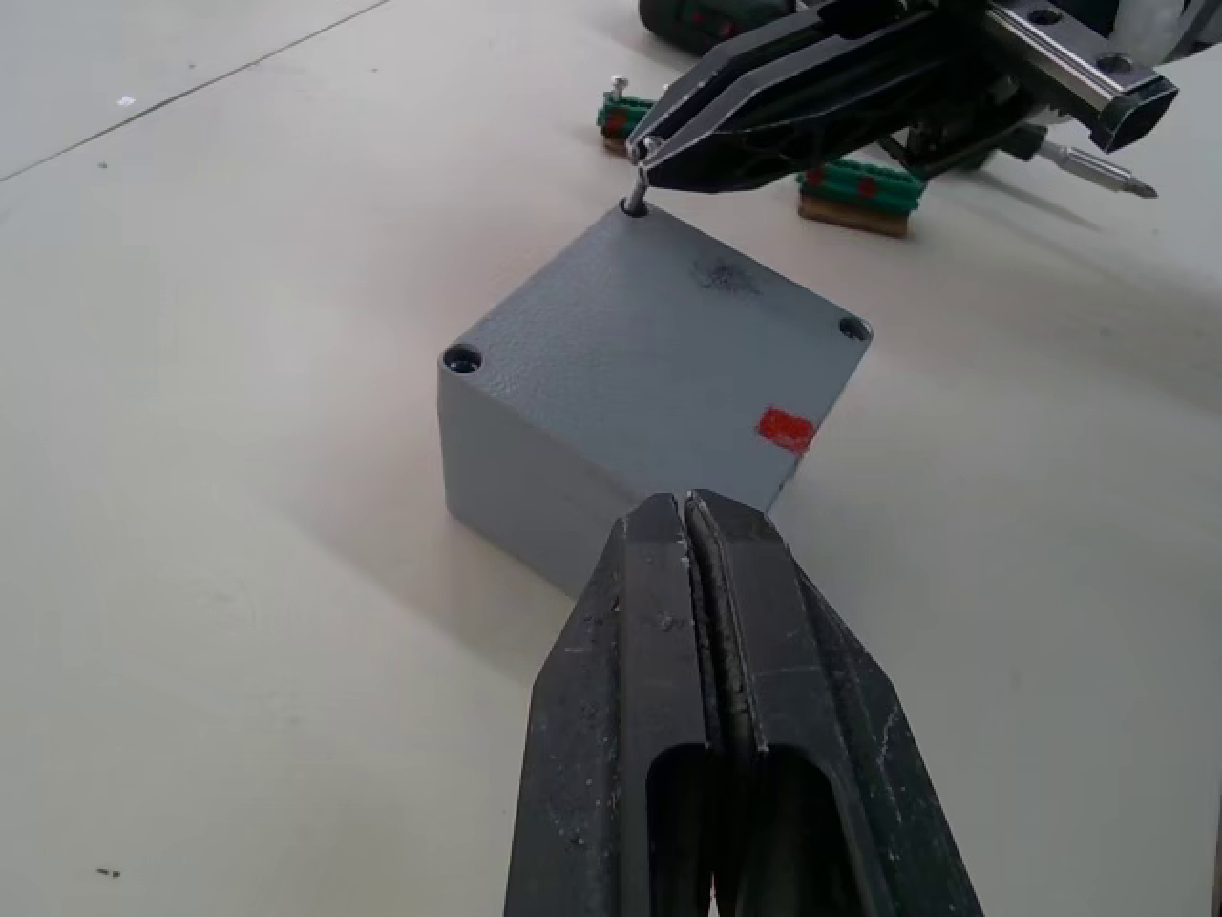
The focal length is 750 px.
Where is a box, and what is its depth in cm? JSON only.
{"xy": [642, 394], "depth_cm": 15.6}
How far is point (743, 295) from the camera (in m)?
0.176
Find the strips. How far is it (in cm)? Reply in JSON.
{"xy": [871, 191], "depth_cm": 28.5}
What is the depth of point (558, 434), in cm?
14.5
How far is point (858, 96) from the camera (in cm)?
16.0
